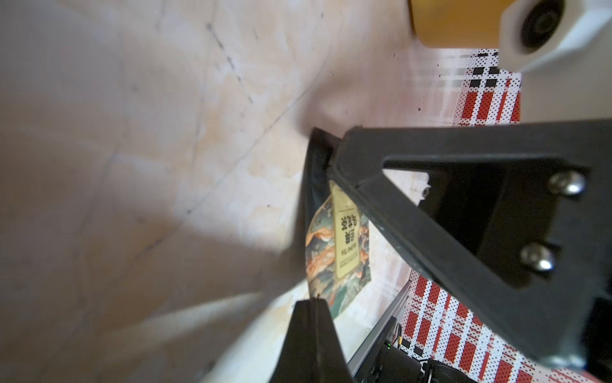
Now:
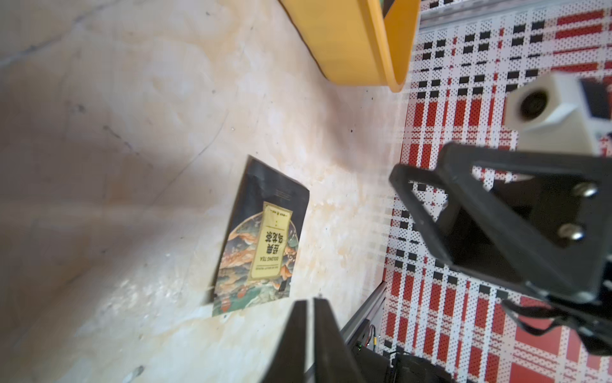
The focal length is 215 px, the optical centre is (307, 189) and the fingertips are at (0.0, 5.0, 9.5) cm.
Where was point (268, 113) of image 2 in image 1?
[363, 64]
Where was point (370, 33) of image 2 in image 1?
out of view
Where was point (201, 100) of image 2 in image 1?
[309, 22]
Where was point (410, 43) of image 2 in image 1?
out of view
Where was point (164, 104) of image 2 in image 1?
[273, 14]
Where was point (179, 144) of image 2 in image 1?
[281, 78]
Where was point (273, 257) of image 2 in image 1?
[352, 245]
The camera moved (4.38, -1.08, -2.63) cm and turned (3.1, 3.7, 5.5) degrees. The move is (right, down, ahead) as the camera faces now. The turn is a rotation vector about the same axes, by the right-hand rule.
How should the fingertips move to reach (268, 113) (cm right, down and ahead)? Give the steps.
In image 1: (363, 64)
Lens distortion: small
Without the rotation = (363, 64) rotated by (-3.1, -3.7, -5.5) degrees = (336, 77)
Shift in x = 336 − 268 = 68 px
Pixels from centre = 336 − 307 = 29 px
Depth = (focal length × move right − pixels from centre × move ahead) ÷ shift = (215 × 4.38 − 29 × (-2.63)) ÷ 68 = (941.7 − (-76.27)) ÷ 68 = 1017.97 ÷ 68 = 15.0 cm
Right of the camera ≈ -2.7 cm
Down from the camera ≈ -4.9 cm
Offset = (right, down, depth) − fingertips = (-2.7, -4.9, 15.0) − (0.0, 5.0, 9.5) = (-2.7, -9.9, 5.5) cm
Is that point where the fingertips would close? no
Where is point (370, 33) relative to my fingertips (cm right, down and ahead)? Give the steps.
In image 1: out of view, so can't triangulate
Estimated depth ≈ 13.2 cm
Right of the camera ≈ 3.9 cm
Down from the camera ≈ -9.0 cm
Offset = (right, down, depth) − fingertips = (3.9, -9.0, 13.2) − (0.0, 5.0, 9.5) = (3.9, -14.0, 3.7) cm
Is that point where the fingertips would close? no
